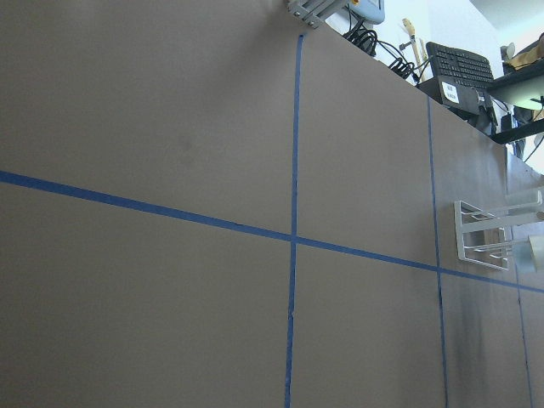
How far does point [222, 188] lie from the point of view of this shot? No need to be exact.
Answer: 502 mm
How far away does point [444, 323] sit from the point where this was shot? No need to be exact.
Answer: 776 mm
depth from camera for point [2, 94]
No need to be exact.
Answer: 366 mm
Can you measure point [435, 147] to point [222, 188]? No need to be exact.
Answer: 586 mm
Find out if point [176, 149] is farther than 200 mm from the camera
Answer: yes
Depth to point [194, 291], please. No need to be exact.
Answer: 451 mm
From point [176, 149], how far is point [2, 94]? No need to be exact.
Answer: 176 mm
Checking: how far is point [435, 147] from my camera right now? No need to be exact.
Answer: 886 mm
